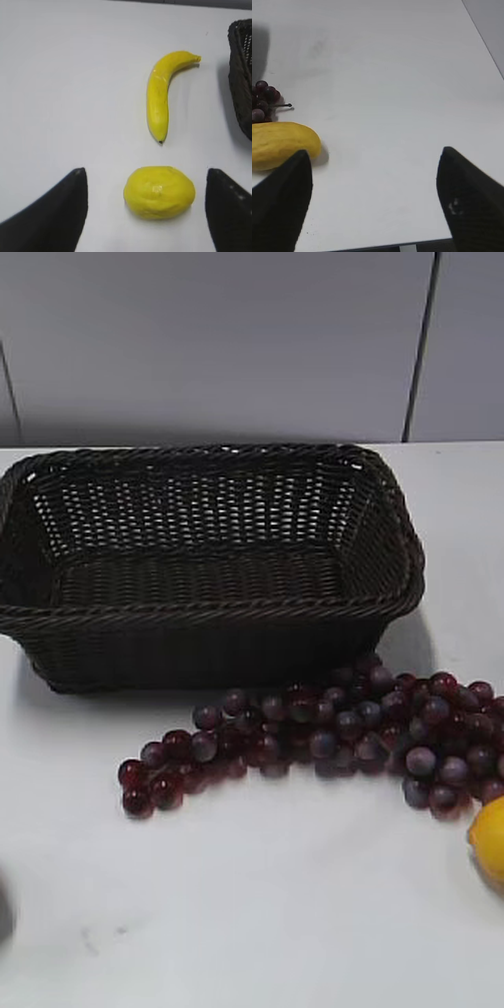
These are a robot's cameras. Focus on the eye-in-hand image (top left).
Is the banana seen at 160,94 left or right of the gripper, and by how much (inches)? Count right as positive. 0.9
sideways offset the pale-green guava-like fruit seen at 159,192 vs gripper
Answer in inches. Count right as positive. 0.6
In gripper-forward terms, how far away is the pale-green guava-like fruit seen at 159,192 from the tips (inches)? 5.2
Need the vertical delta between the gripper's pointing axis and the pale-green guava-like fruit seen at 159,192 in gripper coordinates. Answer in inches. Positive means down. 4.0
